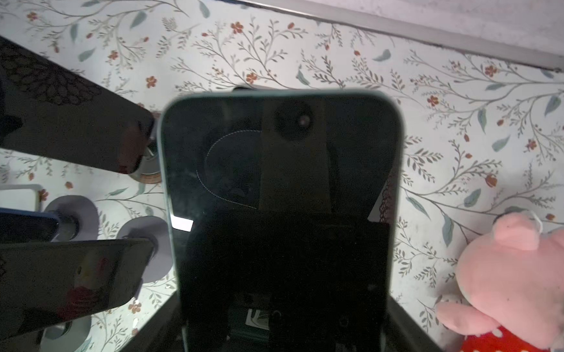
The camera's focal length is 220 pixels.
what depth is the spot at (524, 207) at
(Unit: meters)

0.291 metres

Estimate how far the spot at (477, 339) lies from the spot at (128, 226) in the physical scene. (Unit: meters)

0.443 metres

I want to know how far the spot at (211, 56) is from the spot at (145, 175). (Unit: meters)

0.184 metres

